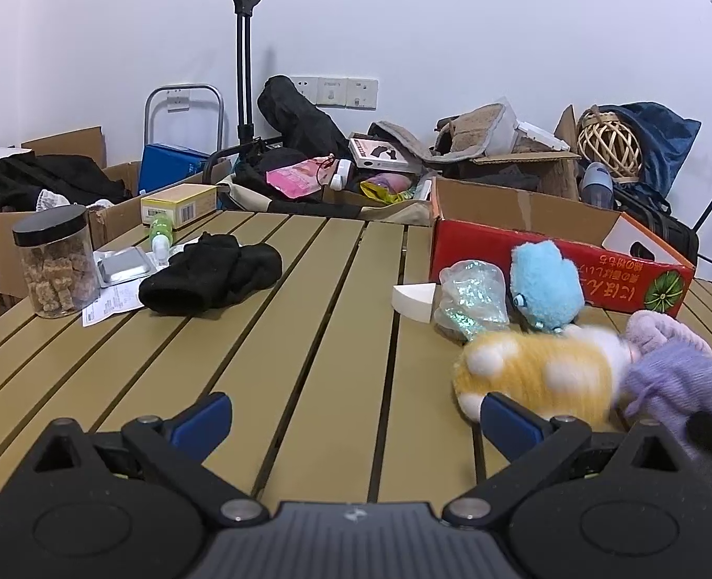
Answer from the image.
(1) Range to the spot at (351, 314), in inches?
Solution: 13.6 inches
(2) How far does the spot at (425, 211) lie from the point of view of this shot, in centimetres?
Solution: 60.7 centimetres
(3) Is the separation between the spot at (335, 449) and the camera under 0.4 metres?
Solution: yep
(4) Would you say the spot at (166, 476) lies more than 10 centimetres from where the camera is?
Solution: nope
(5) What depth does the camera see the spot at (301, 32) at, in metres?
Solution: 0.953 metres
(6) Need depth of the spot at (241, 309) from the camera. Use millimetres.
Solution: 341 millimetres
